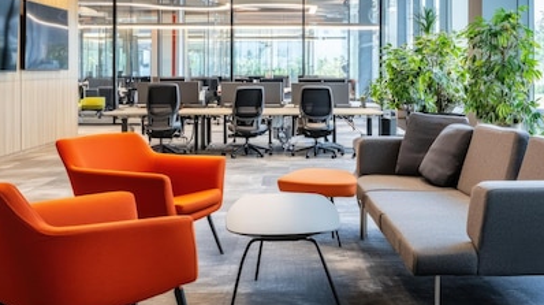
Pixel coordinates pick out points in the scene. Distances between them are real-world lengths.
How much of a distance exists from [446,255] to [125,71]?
1471 centimetres

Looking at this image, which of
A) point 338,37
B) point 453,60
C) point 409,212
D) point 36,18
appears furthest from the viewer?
point 338,37

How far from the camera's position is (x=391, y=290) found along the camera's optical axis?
3.83 m

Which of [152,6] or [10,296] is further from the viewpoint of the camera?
[152,6]

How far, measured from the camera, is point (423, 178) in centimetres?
518

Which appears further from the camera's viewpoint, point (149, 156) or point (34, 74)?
point (34, 74)

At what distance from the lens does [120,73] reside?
647 inches

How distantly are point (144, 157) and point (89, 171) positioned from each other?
2.21 feet

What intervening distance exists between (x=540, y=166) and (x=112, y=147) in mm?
2732

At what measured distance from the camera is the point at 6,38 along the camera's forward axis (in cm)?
956

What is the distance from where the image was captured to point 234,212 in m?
3.96

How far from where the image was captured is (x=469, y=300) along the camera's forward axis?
11.9 feet

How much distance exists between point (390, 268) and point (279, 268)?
2.17ft

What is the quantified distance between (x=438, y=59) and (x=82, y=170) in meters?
4.91

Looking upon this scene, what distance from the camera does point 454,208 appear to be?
13.1 feet

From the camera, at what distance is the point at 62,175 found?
8.51 meters

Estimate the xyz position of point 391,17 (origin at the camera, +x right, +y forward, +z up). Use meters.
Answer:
(2.40, 14.35, 2.71)

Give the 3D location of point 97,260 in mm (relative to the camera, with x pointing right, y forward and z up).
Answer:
(-635, 2652, -394)

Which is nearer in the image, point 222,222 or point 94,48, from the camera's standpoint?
point 222,222

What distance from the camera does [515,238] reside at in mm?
3070

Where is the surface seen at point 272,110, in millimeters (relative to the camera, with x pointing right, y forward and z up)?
(12, 10632, 626)

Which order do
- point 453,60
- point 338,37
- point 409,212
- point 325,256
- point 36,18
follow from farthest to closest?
1. point 338,37
2. point 36,18
3. point 453,60
4. point 325,256
5. point 409,212

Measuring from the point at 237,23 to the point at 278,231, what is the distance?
37.8 feet
